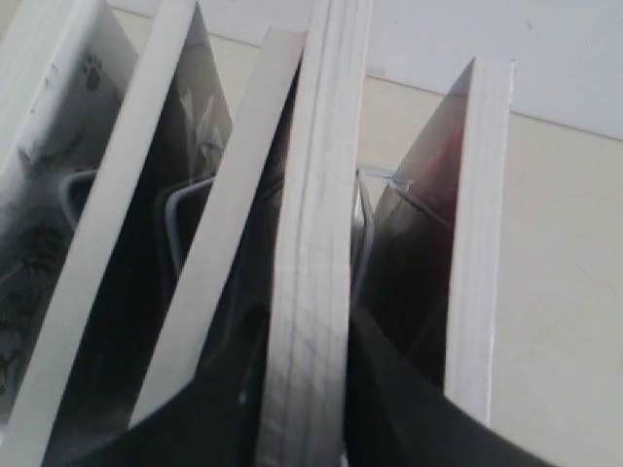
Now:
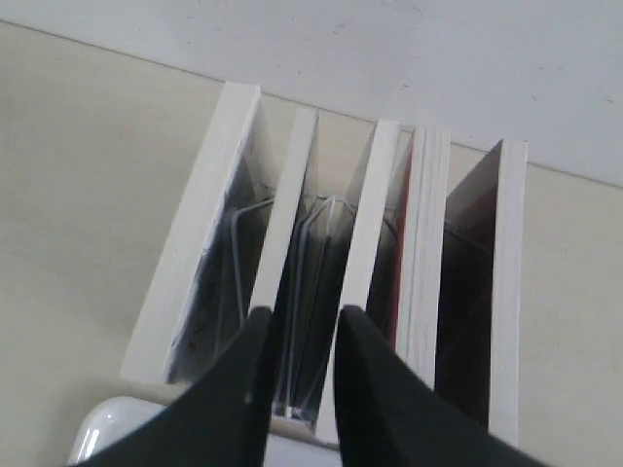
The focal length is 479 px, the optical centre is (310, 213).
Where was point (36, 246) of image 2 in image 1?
out of view
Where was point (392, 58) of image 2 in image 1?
out of view
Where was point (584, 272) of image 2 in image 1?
[588, 245]
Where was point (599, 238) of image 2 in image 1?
[606, 203]
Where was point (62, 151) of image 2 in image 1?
out of view
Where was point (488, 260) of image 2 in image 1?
[448, 248]
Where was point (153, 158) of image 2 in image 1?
hidden
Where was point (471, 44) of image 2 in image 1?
out of view
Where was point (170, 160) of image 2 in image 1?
hidden
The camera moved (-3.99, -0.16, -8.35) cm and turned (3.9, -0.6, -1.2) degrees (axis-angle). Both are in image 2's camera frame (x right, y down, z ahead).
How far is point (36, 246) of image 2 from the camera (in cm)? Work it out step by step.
In image 1: out of view, so can't triangulate
Depth by eye ≈ 43.7 cm
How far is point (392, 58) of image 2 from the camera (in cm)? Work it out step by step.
In image 1: out of view, so can't triangulate
Depth by eye ≈ 38.3 cm
